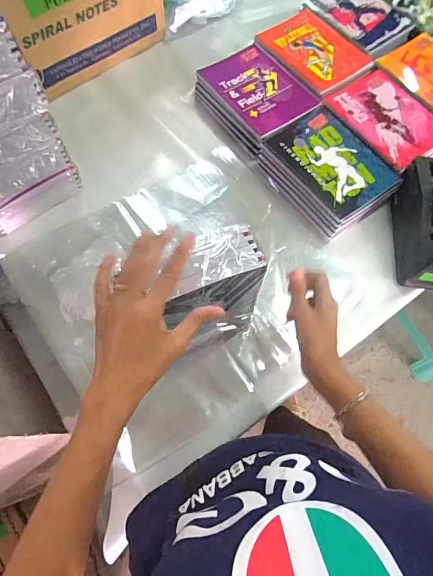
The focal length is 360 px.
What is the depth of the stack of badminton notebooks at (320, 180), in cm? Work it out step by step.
Edge pixels: (281, 130), (369, 214)
True size ≈ 22.0 cm
Size in the image = √((369 − 281)² + (214 − 130)²) = 122 px
Depth = focal length × true size / size in the image = 360 × 22.0 / 122 = 64.9 cm
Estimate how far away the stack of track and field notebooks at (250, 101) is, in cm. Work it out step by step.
Edge pixels: (223, 59), (282, 129)
True size ≈ 17.6 cm
Size in the image = √((282 − 223)² + (129 − 59)²) = 92 px
Depth = focal length × true size / size in the image = 360 × 17.6 / 92 = 68.9 cm
